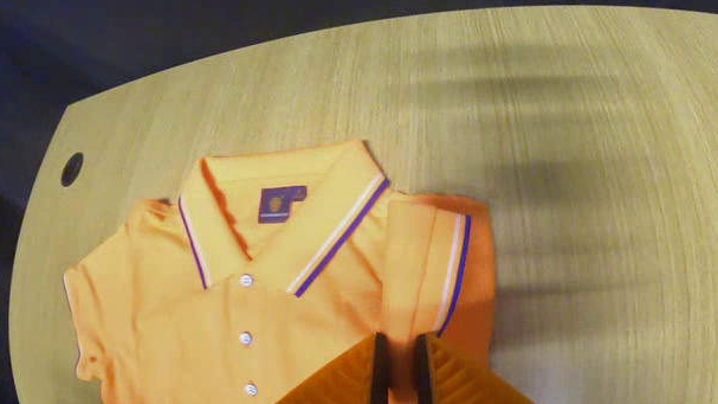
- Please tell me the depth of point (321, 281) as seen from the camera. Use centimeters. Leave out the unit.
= 23.8
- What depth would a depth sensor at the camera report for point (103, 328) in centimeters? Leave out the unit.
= 28.6
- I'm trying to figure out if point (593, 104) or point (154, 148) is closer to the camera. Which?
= point (593, 104)
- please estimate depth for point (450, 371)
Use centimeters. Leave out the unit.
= 10.9
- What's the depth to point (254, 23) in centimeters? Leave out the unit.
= 33.5
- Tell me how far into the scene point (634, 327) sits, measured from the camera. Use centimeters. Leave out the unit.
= 16.6
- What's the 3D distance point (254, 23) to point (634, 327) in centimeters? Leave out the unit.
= 42.9
